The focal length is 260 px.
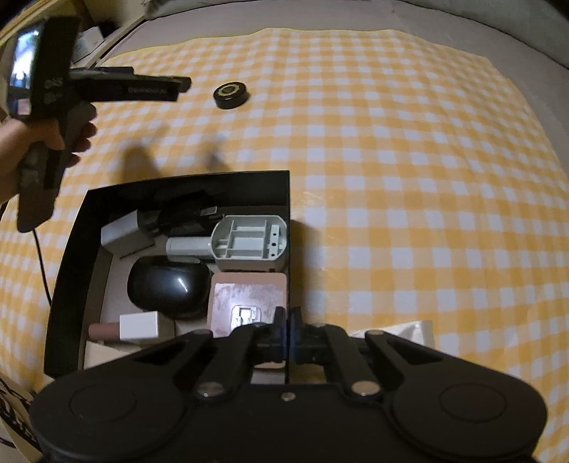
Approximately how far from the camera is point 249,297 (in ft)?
0.66

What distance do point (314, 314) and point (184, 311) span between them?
0.11 m

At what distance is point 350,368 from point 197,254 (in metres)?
0.18

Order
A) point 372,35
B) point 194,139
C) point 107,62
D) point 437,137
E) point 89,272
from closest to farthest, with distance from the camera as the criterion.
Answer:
point 89,272, point 437,137, point 194,139, point 372,35, point 107,62

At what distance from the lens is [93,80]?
134 millimetres

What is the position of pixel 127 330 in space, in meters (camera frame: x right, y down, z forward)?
(-0.133, 0.068, 0.178)

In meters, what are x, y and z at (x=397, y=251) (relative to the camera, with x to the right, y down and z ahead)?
(0.096, 0.004, 0.225)

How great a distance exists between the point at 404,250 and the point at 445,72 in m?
0.37

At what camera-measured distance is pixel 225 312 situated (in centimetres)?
19.7

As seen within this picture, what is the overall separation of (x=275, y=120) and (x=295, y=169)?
8.9 centimetres

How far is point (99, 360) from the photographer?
0.572ft

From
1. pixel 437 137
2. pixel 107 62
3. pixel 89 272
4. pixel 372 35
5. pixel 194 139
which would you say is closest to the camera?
pixel 89 272

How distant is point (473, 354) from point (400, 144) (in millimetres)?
238

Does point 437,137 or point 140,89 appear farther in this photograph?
point 437,137

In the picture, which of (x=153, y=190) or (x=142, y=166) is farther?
(x=142, y=166)

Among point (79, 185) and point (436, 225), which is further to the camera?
point (79, 185)

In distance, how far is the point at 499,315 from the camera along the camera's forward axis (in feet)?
0.62

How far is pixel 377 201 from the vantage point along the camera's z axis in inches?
9.75

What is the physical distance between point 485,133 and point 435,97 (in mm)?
93

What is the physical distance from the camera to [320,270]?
0.23 meters

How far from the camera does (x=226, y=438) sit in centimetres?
4.0

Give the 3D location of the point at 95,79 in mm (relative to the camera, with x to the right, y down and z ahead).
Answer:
(-156, -134, 136)

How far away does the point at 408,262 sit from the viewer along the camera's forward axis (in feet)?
0.72
